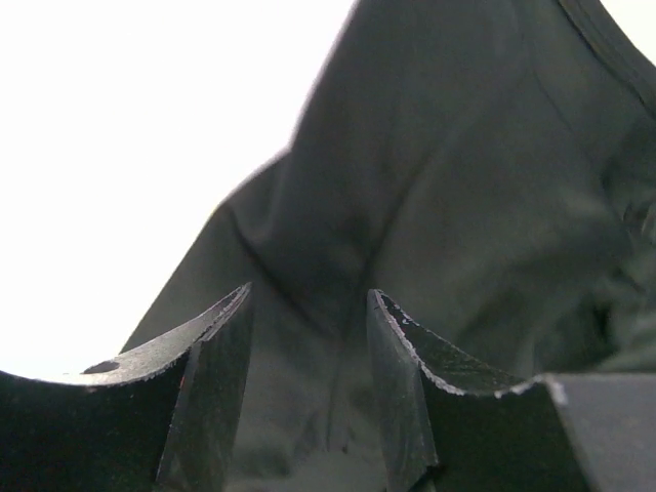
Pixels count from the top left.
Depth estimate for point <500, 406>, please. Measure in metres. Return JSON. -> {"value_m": 0.043}
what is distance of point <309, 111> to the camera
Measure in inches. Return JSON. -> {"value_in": 5.8}
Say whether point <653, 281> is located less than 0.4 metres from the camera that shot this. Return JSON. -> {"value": true}
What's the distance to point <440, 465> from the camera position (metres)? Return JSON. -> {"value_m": 0.063}
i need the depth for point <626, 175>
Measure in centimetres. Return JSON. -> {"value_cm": 17.5}
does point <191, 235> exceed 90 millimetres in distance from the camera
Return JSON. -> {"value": true}
